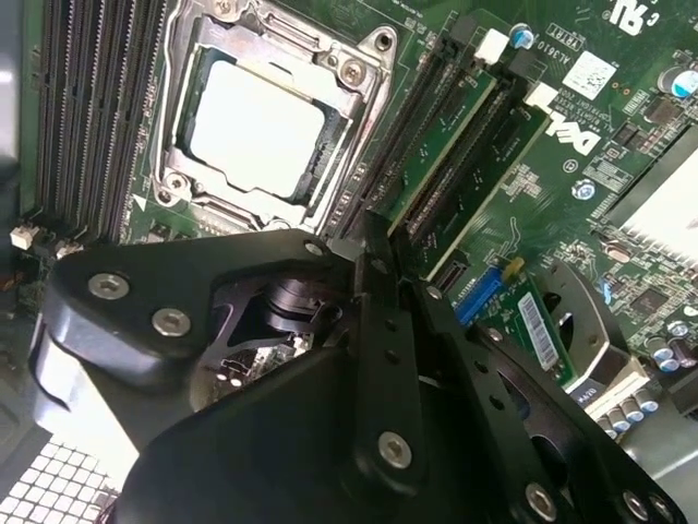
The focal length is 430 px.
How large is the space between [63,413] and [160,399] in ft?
0.066

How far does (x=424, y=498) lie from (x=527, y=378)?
0.055 metres

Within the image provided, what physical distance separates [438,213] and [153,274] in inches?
4.55

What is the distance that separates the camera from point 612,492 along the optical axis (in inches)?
3.14

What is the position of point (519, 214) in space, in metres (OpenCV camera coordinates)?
(0.069, -0.018, 0.174)

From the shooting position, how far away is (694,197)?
15.1 centimetres

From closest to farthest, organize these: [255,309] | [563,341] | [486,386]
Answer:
[486,386] → [255,309] → [563,341]

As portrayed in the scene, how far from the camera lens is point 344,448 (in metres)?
0.066

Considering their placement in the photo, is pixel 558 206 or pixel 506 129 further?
pixel 558 206

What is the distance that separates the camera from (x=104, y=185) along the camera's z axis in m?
0.186

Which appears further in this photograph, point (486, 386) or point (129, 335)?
point (486, 386)

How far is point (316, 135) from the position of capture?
15.8 cm

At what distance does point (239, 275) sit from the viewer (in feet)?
0.312

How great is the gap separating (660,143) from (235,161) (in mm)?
156

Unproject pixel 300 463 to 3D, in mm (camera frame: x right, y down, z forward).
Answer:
(-7, 31, 64)

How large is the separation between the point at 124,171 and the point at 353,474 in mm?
162

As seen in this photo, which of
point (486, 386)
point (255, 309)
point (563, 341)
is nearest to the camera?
point (486, 386)

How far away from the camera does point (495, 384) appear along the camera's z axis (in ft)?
0.302

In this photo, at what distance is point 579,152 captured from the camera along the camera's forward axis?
158 mm

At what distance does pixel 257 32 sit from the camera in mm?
142

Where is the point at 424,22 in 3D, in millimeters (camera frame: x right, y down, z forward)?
(25, -77, 140)

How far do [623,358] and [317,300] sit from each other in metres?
0.089

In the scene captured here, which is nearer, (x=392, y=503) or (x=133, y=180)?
(x=392, y=503)
